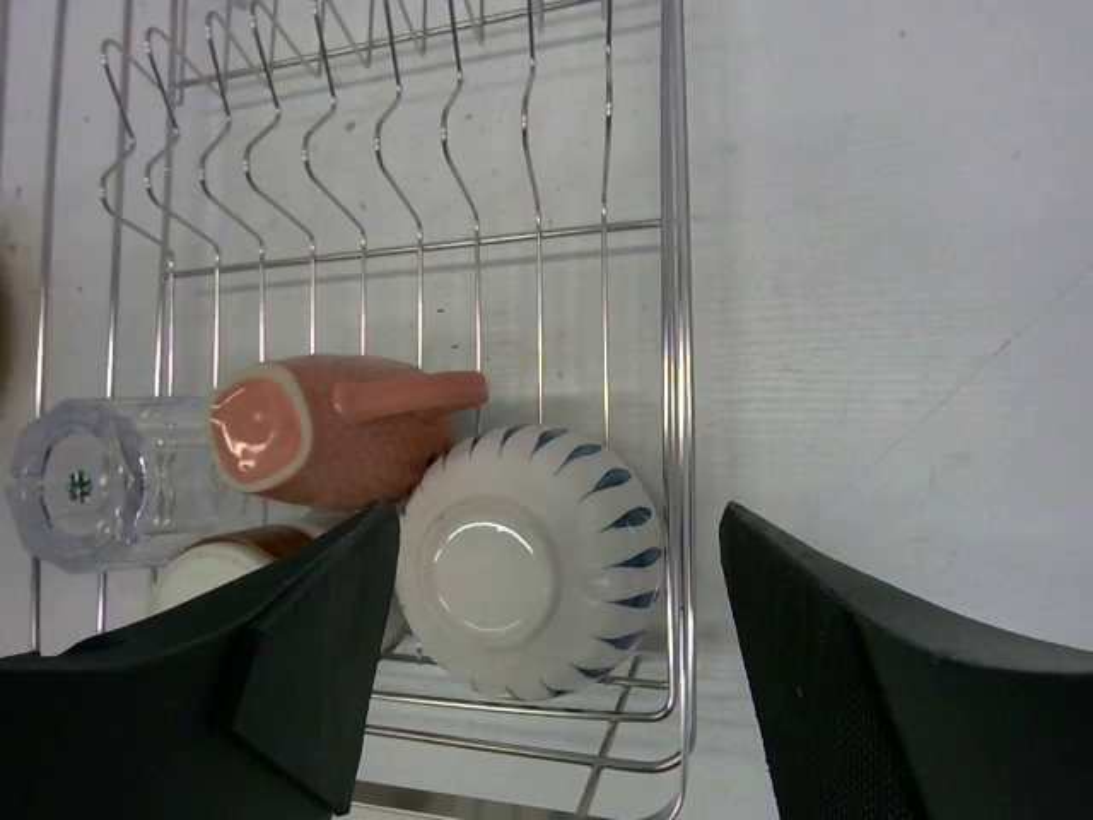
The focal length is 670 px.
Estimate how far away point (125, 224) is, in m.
0.409
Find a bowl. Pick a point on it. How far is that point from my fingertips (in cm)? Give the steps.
Where the fingertips would meet: at (553, 501), depth ≈ 14.9 cm
Bowl: at (530, 579), depth ≈ 23.5 cm
Ahead = object depth - fingertip depth = 23.5 - 14.9 = 8.6 cm
Right of the fingertips ≈ -0.9 cm
Down from the fingertips ≈ 3.8 cm
Total distance = √(ahead² + right² + down²) = √(8.6² + (-0.9)² + 3.8²) = 9.4 cm
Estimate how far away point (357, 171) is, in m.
0.361
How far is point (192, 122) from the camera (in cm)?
40.0
